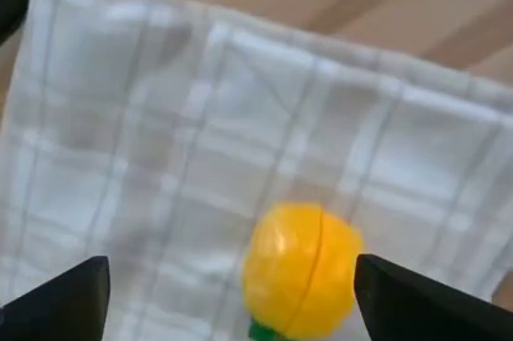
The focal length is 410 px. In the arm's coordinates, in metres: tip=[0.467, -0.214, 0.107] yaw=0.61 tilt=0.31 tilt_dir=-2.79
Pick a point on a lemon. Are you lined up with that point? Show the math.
Lemon: at (302, 273)
Going straight down, the gripper lands at: (268, 210)
Error right in the picture ≈ 0.016 m
Error up in the picture ≈ -0.017 m
Picture right, in the arm's axes = (cos(yaw), sin(yaw)) = (cos(0.61), sin(0.61)) = (0.820, 0.573)
Picture up, in the arm's axes = (-sin(yaw), cos(yaw)) = (-0.573, 0.820)
Move = error right × picture right + error up × picture up = 0.016 × (0.820, 0.573) + (-0.017) × (-0.573, 0.820) = (0.023, -0.005) m
Target = tip + move = (0.467, -0.214) + (0.023, -0.005) = (0.490, -0.219) m
Length of the move = √(0.023² + (-0.005)²) = 0.024 m
Lined up (within 0.02 m)? 0.024 ≥ 0.02, so no
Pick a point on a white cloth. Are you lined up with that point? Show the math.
White cloth: at (164, 139)
Going straight down, the gripper lands at: (268, 210)
Error right in the picture ≈ -0.053 m
Error up in the picture ≈ 0.022 m
Picture right, in the arm's axes = (cos(yaw), sin(yaw)) = (cos(0.61), sin(0.61)) = (0.820, 0.573)
Picture up, in the arm's axes = (-sin(yaw), cos(yaw)) = (-0.573, 0.820)
Move = error right × picture right + error up × picture up = -0.053 × (0.820, 0.573) + 0.022 × (-0.573, 0.820) = (-0.056, -0.012) m
Target = tip + move = (0.467, -0.214) + (-0.056, -0.012) = (0.411, -0.226) m
Length of the move = √((-0.056)² + (-0.012)²) = 0.057 m
Lined up (within 0.02 m)? 0.057 ≥ 0.02, so no
